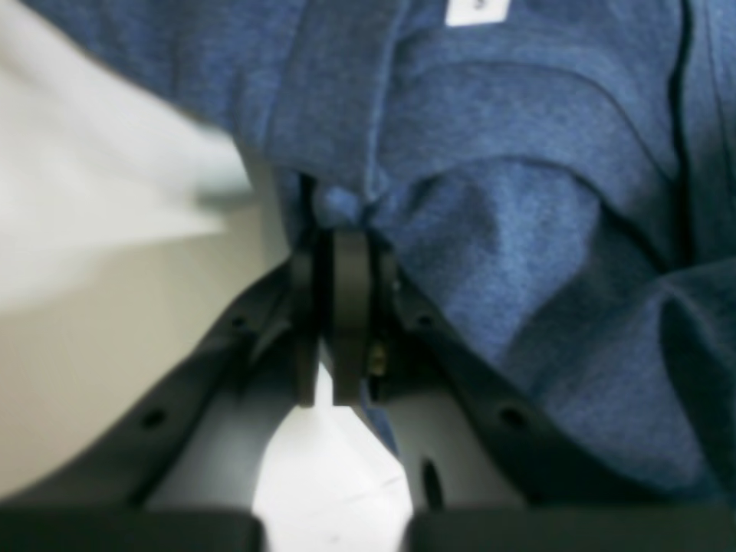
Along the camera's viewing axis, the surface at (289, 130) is 9.5 centimetres out.
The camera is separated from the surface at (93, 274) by 11.0 centimetres.
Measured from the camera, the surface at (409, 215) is 11.5 centimetres away.
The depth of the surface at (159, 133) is 11.7 centimetres.
